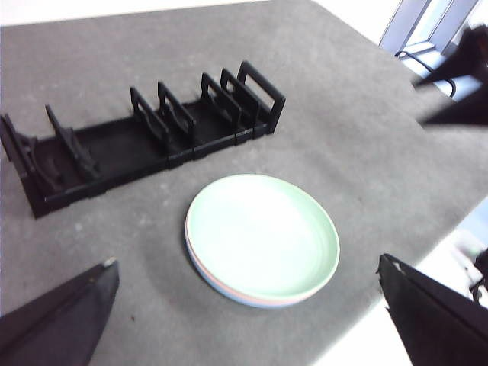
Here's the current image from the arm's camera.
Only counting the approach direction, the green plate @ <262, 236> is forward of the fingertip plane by 324 mm.
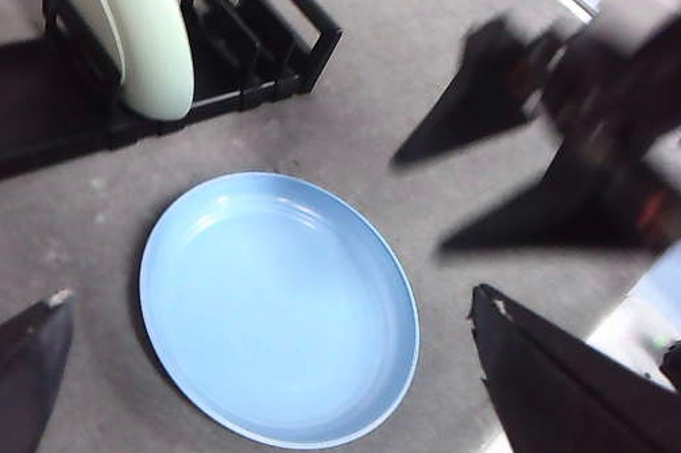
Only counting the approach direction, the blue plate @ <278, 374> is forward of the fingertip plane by 221 mm.
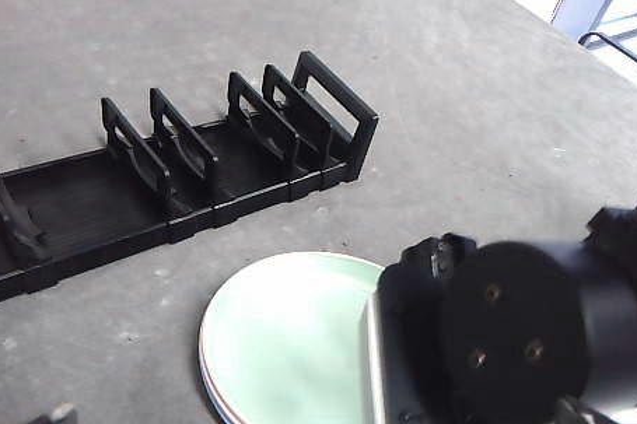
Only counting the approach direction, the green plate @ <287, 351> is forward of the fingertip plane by 335 mm.
